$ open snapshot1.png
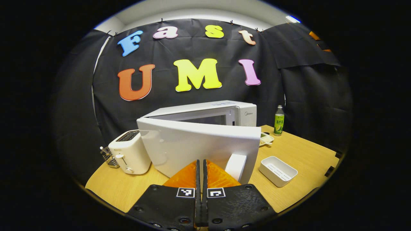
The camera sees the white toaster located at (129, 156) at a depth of 26.6 centimetres.
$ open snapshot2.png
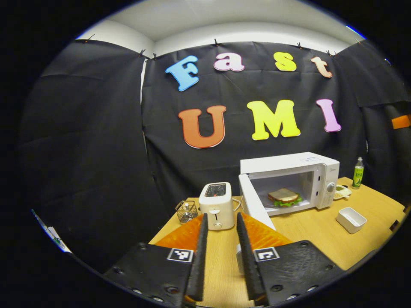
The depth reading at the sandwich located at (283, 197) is 47.0 centimetres.
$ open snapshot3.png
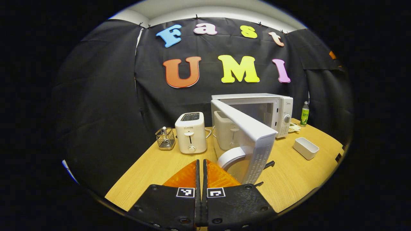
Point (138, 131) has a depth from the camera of 71.0 centimetres.
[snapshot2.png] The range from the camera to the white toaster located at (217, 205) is 45.1 centimetres.
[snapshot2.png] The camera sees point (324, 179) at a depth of 37.1 centimetres.
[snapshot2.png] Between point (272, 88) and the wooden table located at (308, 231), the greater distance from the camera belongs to point (272, 88).
